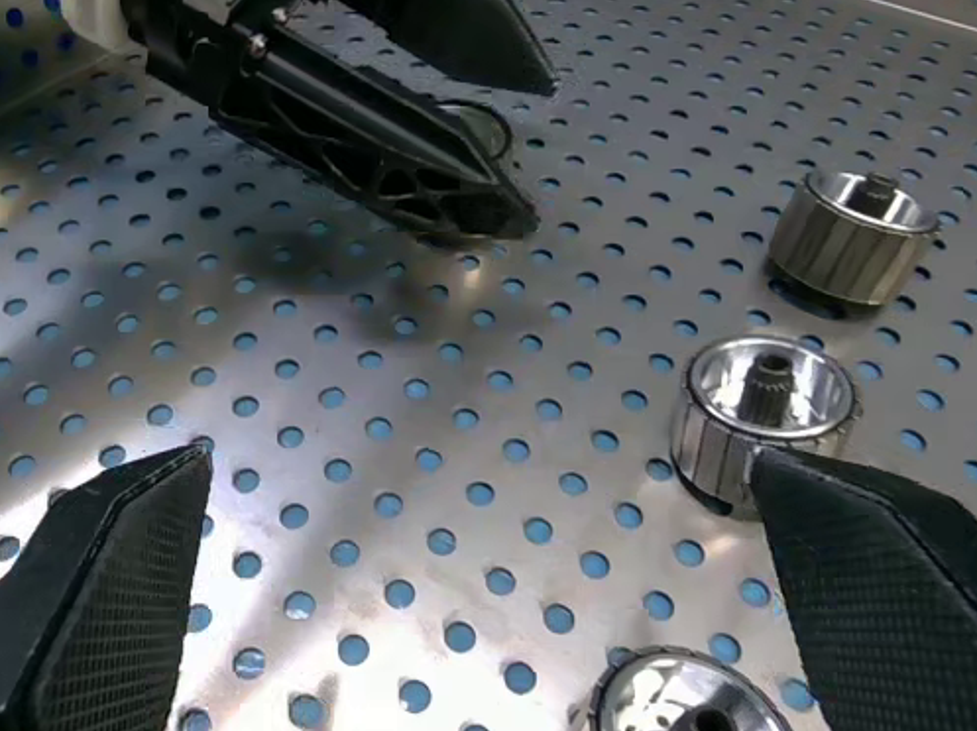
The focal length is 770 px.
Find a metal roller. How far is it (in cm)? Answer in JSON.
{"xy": [854, 232], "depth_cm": 19.7}
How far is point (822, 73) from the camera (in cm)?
27.9
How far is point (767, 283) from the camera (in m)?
0.22
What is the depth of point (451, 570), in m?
0.17
